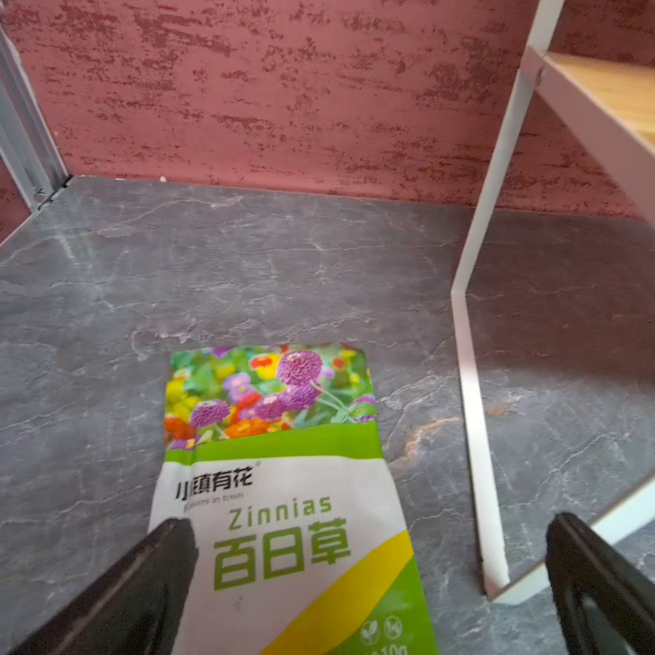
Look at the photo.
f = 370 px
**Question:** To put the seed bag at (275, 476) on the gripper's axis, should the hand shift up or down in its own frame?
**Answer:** Down.

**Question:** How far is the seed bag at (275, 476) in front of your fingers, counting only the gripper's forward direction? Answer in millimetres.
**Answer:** 67 millimetres.

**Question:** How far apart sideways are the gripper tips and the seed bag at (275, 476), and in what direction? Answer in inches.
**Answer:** 1.8 inches left.

